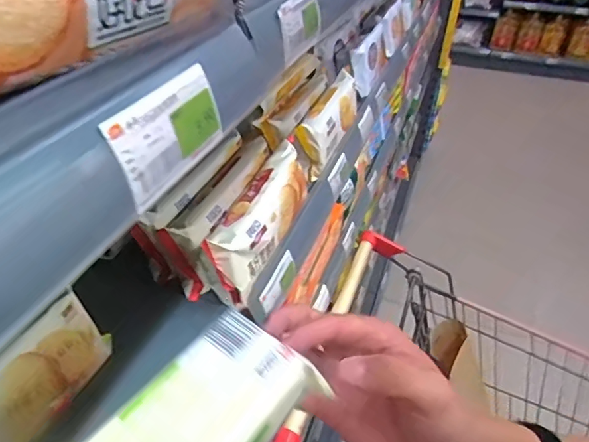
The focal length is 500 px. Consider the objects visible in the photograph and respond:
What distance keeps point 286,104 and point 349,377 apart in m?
0.52

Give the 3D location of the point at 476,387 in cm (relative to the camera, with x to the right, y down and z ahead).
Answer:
(37.6, 34.5, 107.0)

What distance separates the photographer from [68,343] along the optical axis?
0.36 metres

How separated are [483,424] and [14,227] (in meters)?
0.29

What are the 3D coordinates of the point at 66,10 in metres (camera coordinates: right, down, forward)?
(-0.089, -0.082, 0.191)

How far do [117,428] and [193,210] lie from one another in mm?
257

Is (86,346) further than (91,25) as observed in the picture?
Yes

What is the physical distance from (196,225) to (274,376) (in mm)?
215

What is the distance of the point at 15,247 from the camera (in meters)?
0.21

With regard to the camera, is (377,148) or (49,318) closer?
(49,318)

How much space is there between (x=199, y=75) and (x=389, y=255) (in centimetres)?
83.2

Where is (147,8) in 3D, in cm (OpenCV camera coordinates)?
(-6.9, -10.0, 23.3)

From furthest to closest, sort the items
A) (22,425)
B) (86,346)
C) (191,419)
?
(86,346)
(22,425)
(191,419)

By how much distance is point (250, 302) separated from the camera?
45.5cm

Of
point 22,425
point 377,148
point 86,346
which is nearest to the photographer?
point 22,425

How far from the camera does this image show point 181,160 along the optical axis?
23.6 cm

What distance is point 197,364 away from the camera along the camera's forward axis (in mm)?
259

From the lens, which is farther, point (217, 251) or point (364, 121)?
point (364, 121)

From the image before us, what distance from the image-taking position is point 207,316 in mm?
443

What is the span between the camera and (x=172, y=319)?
44.6 centimetres

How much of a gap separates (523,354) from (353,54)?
25.50 inches

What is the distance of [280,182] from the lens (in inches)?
20.24

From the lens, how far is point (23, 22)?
0.17 metres
